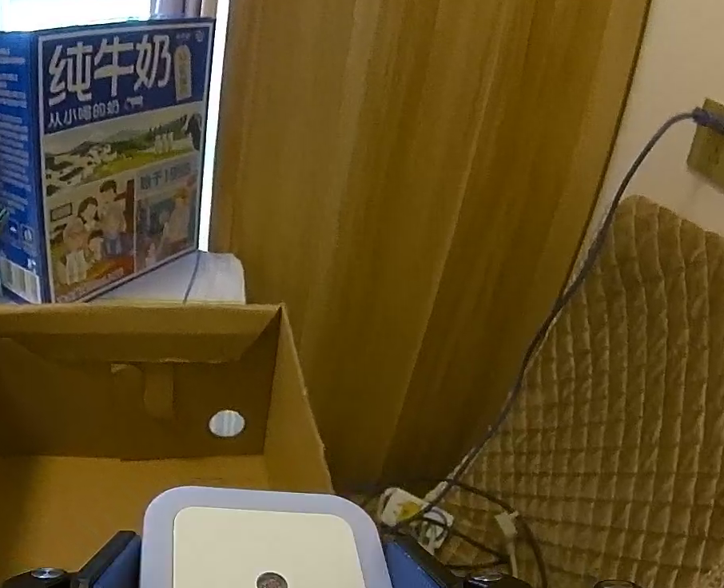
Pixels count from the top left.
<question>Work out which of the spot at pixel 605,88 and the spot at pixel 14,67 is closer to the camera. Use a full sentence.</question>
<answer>Of the spot at pixel 605,88 and the spot at pixel 14,67, the camera is closer to the spot at pixel 14,67.</answer>
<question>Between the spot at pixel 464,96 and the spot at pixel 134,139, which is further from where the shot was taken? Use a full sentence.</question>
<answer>As for the spot at pixel 134,139 and the spot at pixel 464,96, the farther away is the spot at pixel 464,96.</answer>
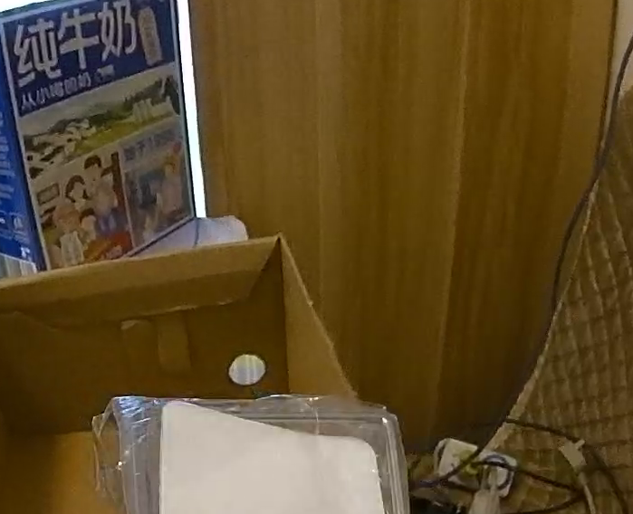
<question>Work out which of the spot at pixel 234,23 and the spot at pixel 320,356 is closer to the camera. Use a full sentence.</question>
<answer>Of the spot at pixel 234,23 and the spot at pixel 320,356, the camera is closer to the spot at pixel 320,356.</answer>
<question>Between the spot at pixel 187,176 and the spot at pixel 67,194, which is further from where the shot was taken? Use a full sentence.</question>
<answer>As for the spot at pixel 67,194 and the spot at pixel 187,176, the farther away is the spot at pixel 187,176.</answer>
